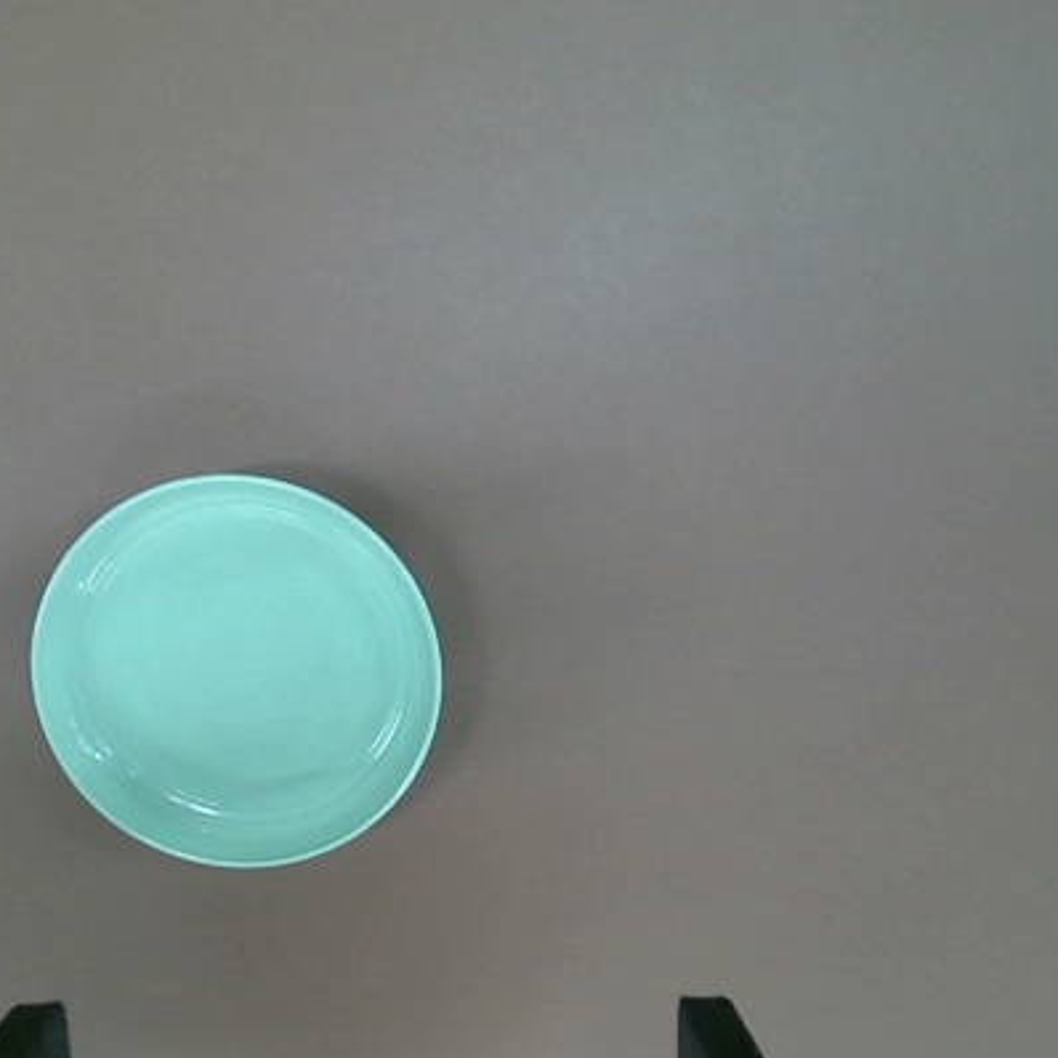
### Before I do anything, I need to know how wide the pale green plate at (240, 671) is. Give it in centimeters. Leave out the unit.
19.8

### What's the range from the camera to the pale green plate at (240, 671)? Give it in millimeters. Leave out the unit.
519

